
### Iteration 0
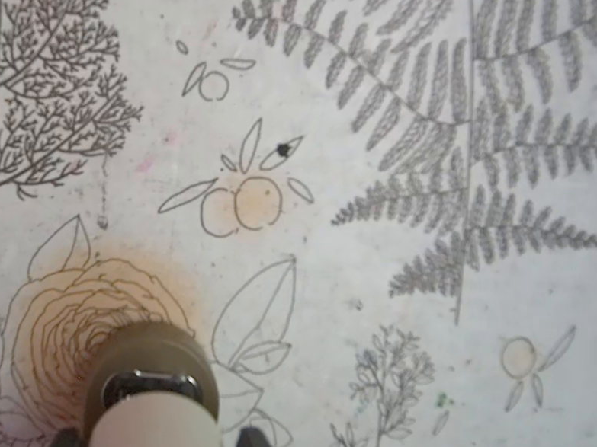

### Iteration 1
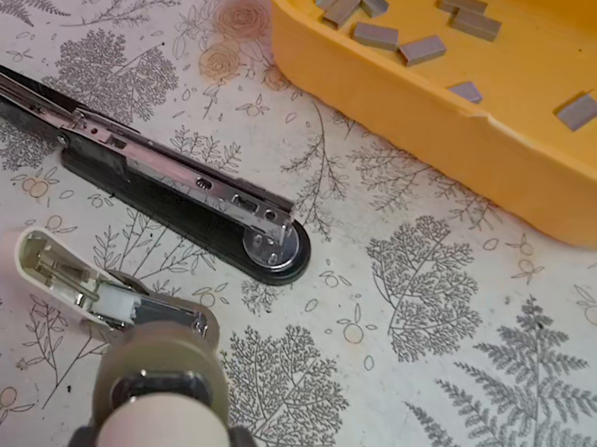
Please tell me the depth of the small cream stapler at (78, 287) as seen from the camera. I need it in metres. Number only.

0.221

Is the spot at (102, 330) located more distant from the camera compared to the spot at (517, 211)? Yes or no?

No.

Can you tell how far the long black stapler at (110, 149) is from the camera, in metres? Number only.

0.261

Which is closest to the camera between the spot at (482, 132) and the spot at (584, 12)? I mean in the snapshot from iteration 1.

spot at (482, 132)

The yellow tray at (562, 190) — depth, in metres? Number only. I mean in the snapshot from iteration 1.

0.265

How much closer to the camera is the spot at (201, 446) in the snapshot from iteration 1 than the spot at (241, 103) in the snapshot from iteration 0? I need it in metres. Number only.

0.026

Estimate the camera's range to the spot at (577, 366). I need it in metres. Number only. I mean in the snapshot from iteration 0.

0.138

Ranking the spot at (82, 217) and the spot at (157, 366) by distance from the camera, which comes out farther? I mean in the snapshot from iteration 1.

spot at (82, 217)

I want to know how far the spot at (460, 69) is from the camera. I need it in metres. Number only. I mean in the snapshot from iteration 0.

0.117

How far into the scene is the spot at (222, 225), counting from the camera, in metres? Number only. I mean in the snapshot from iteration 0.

0.108

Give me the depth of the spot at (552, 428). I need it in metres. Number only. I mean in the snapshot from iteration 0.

0.139

